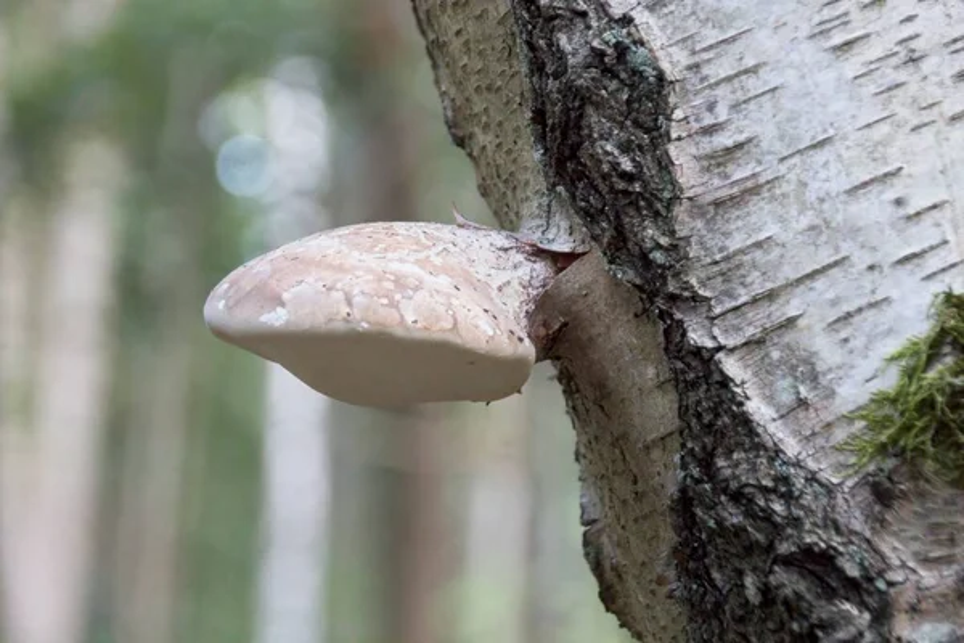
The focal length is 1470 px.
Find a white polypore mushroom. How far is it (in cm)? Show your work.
Pixel: (391, 312)
Endpoints: (204, 309), (529, 312)
Size in the image = sqrt((529 - 204)^2 + (312 - 309)^2) = 325 px
Physical size ≈ 11.0 cm
Distance = focal length * physical size / size in the image = 1470 * 11.0 / 325 = 49.8 cm
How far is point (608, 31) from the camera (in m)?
0.488
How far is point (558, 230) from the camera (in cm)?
53.8
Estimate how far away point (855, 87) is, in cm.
46.4
